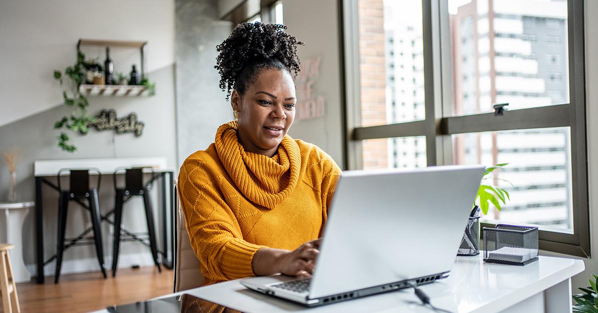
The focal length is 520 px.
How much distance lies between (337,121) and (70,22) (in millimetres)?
3219

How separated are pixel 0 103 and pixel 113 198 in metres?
1.39

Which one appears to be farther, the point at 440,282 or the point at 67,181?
the point at 67,181

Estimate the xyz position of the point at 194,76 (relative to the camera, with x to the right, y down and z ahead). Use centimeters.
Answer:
(-115, -89, 571)

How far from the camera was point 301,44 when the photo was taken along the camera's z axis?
1629 mm

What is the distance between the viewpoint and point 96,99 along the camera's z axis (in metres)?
5.32

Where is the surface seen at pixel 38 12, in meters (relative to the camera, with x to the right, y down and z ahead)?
(-2.58, -1.43, 5.14)

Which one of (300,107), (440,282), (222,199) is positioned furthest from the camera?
(300,107)

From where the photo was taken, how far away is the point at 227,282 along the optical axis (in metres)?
1.15

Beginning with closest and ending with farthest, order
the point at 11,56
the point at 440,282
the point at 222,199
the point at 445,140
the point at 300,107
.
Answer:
the point at 440,282 → the point at 222,199 → the point at 445,140 → the point at 300,107 → the point at 11,56

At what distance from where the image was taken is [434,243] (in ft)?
3.44

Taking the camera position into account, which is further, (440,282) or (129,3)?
(129,3)

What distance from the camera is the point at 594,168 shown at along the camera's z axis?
195 centimetres

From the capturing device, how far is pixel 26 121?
5.08m

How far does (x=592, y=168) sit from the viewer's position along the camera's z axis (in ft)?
6.43

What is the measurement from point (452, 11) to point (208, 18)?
3.50m

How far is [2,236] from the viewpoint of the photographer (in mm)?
4680

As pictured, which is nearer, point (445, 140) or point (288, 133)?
point (445, 140)

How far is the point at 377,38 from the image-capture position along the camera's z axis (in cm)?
372

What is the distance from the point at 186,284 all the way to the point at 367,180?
0.90 meters

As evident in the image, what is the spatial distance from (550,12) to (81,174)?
3.85 meters

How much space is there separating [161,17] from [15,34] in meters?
1.43

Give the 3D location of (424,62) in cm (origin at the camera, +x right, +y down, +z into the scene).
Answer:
(70, -52, 287)
